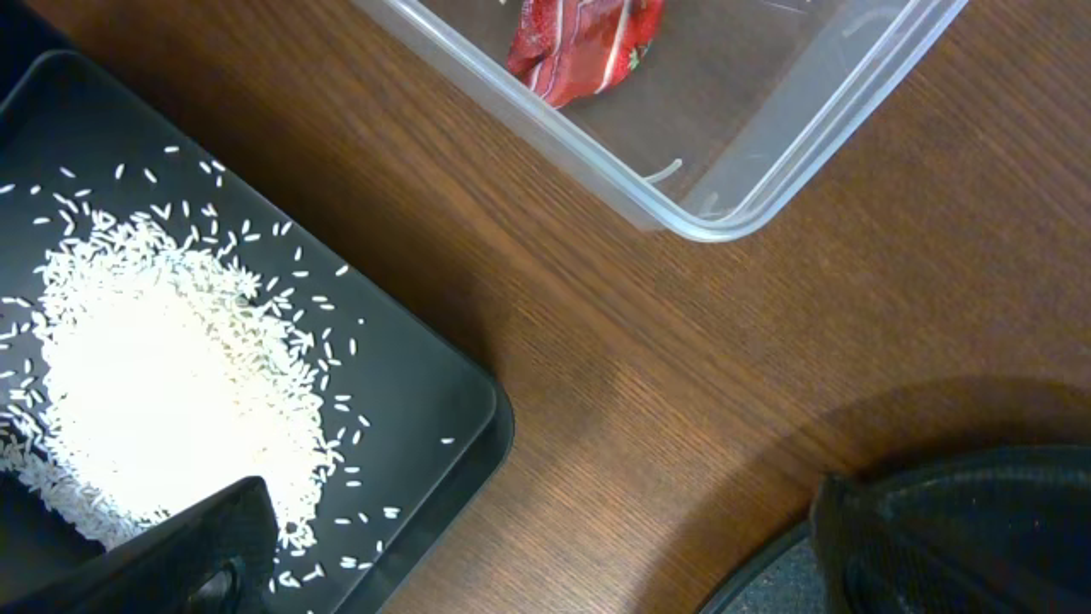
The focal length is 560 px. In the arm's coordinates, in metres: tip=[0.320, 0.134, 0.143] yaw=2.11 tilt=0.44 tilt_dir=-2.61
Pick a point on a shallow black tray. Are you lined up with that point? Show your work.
Shallow black tray: at (77, 125)
Going straight down, the gripper lands at: (543, 377)
Gap right in the image ~ -0.201 m
Gap up in the image ~ 0.108 m
Image right, in the arm's axes = (cos(yaw), sin(yaw)) = (cos(2.11), sin(2.11)) = (-0.513, 0.858)
Image up, in the arm's axes = (-sin(yaw), cos(yaw)) = (-0.858, -0.513)
Move = gap right * image right + gap up * image up = -0.201 * (-0.513, 0.858) + 0.108 * (-0.858, -0.513) = (0.010, -0.228) m
New position = tip + move = (0.320, 0.134) + (0.010, -0.228) = (0.330, -0.094) m
Length of the move = sqrt(0.010**2 + (-0.228)**2) = 0.228 m
Lined up (within 0.02 m)? 0.228 >= 0.02, so no
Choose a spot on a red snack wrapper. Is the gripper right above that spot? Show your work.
Red snack wrapper: at (582, 43)
Going straight down, the gripper lands at: (543, 377)
Gap right in the image ~ 0.015 m
Gap up in the image ~ 0.136 m
Image right, in the arm's axes = (cos(yaw), sin(yaw)) = (cos(2.11), sin(2.11)) = (-0.513, 0.858)
Image up, in the arm's axes = (-sin(yaw), cos(yaw)) = (-0.858, -0.513)
Move = gap right * image right + gap up * image up = 0.015 * (-0.513, 0.858) + 0.136 * (-0.858, -0.513) = (-0.124, -0.057) m
New position = tip + move = (0.320, 0.134) + (-0.124, -0.057) = (0.196, 0.077) m
Length of the move = sqrt((-0.124)**2 + (-0.057)**2) = 0.136 m
Lined up (within 0.02 m)? 0.136 >= 0.02, so no
